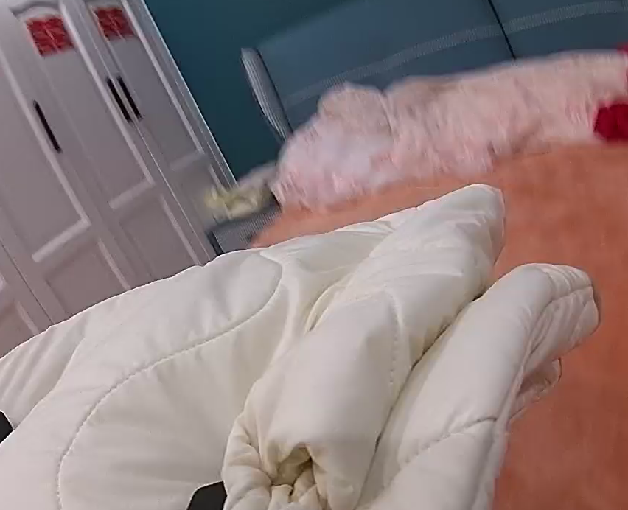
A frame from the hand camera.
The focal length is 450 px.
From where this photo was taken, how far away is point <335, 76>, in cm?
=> 161.9
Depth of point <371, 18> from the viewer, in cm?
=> 151.0
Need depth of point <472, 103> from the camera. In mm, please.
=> 1153
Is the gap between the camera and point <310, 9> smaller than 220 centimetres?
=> yes
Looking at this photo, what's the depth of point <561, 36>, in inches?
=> 48.7
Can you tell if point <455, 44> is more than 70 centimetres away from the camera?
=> yes
